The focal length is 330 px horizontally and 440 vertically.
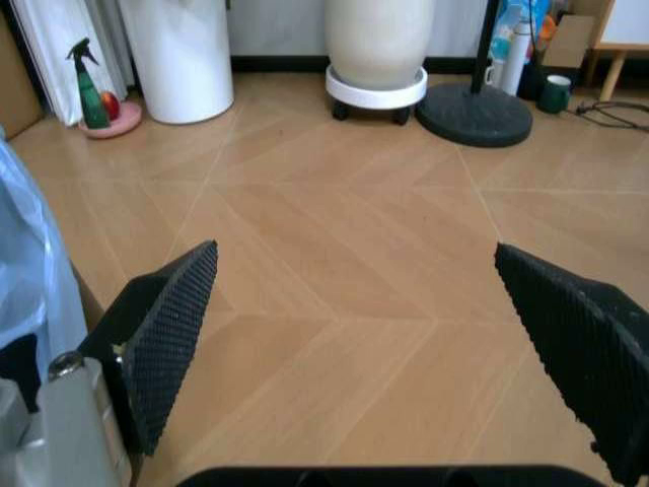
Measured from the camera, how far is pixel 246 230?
834 millimetres

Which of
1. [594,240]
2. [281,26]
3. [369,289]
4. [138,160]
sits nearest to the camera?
[369,289]

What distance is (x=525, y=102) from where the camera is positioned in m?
1.321

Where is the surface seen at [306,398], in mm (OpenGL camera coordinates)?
(-24, -192, -551)

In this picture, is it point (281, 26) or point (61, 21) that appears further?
point (281, 26)

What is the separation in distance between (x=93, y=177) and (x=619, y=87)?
2.067 metres

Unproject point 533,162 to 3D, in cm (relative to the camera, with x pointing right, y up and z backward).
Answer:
(67.5, 19.7, -103.2)

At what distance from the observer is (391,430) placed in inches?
20.29

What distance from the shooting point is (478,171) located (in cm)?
100.2

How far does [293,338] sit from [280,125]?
2.515 ft

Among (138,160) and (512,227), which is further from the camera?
(138,160)

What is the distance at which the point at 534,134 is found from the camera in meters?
1.154

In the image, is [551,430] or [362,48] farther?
[362,48]

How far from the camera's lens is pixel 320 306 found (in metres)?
0.676

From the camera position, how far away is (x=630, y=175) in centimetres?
97.8

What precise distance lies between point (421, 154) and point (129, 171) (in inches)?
36.77

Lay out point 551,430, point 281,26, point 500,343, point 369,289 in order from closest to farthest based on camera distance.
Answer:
point 551,430 → point 500,343 → point 369,289 → point 281,26

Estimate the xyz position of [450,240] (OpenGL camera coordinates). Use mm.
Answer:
(317, 9, -801)

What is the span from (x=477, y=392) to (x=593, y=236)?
0.519 meters

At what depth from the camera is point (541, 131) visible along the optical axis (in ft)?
3.834

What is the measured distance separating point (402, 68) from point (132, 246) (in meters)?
0.921

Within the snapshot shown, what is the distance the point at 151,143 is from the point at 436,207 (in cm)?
96.1

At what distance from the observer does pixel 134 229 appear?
2.763ft
